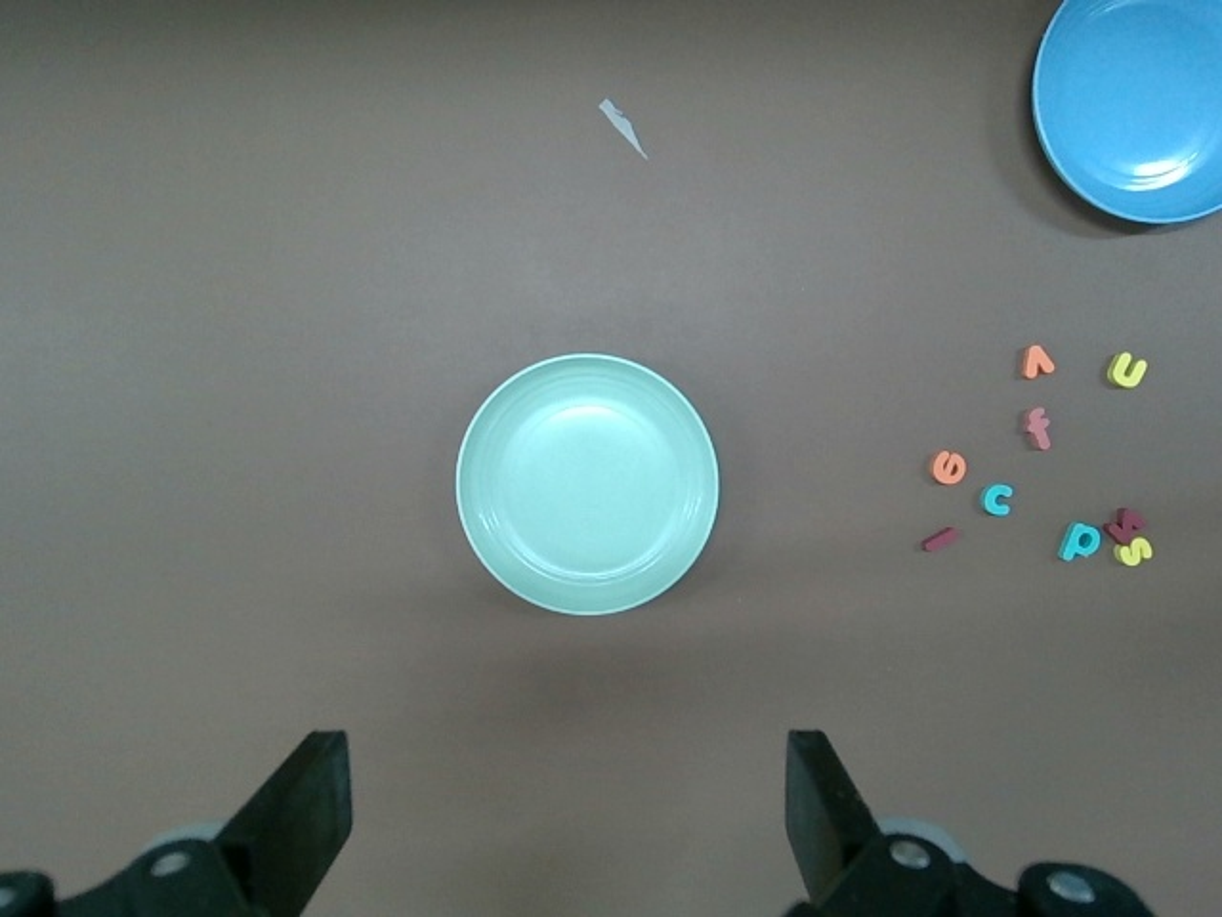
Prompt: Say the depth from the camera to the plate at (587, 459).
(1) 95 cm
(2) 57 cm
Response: 2

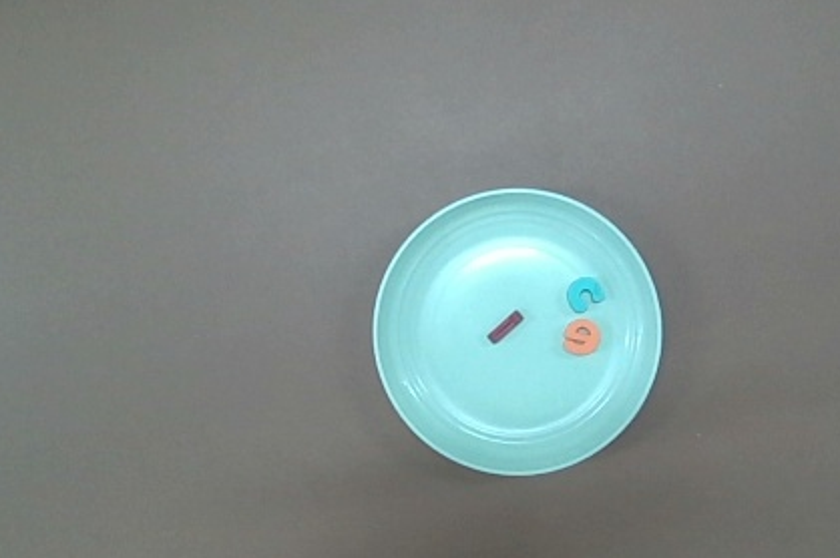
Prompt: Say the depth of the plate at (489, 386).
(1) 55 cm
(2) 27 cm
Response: 1

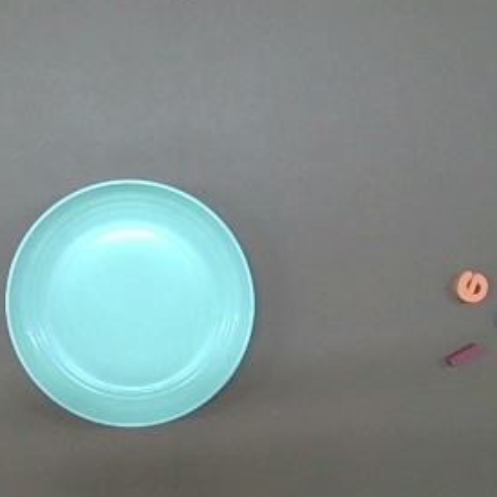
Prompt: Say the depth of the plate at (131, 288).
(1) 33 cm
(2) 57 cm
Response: 2

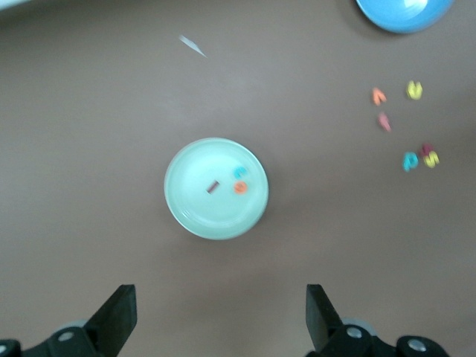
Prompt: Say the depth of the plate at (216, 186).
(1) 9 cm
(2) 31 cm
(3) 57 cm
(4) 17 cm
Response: 3

